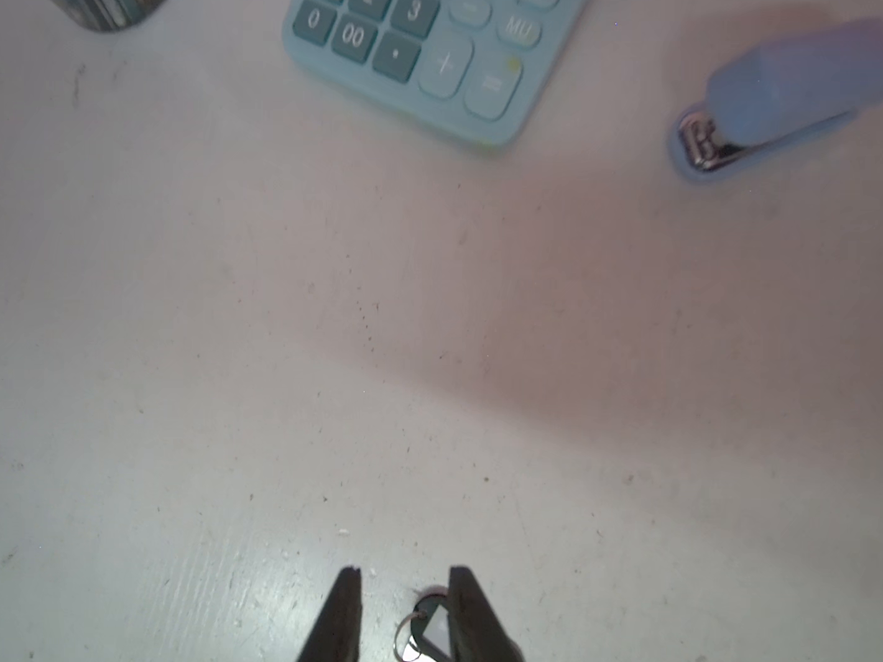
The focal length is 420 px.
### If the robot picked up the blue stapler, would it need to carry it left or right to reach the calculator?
left

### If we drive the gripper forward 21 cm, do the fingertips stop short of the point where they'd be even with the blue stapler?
no

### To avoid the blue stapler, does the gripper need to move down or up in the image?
down

